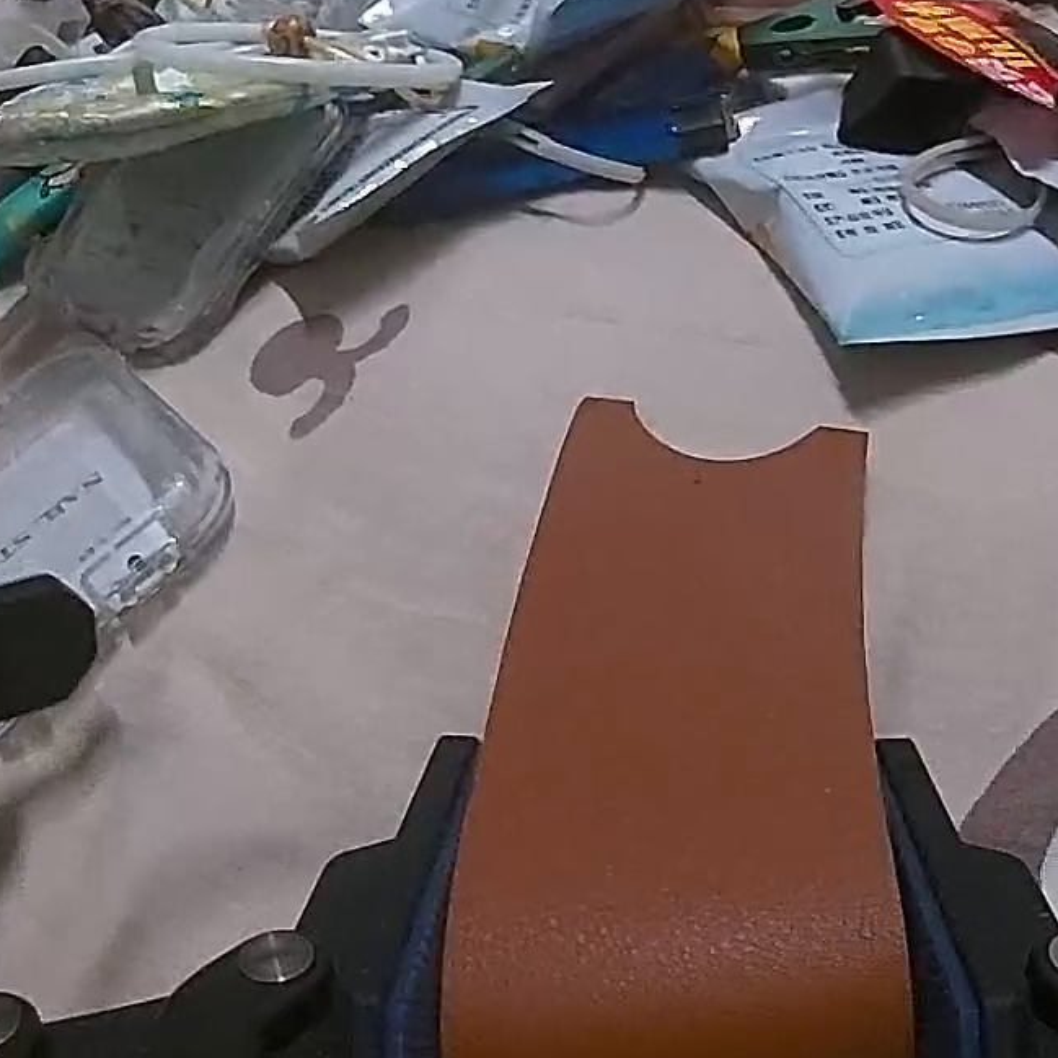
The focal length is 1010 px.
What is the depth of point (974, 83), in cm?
19.5
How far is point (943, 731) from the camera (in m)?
0.120
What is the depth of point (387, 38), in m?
0.219
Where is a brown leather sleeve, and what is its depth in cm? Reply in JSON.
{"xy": [683, 695], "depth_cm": 11.2}
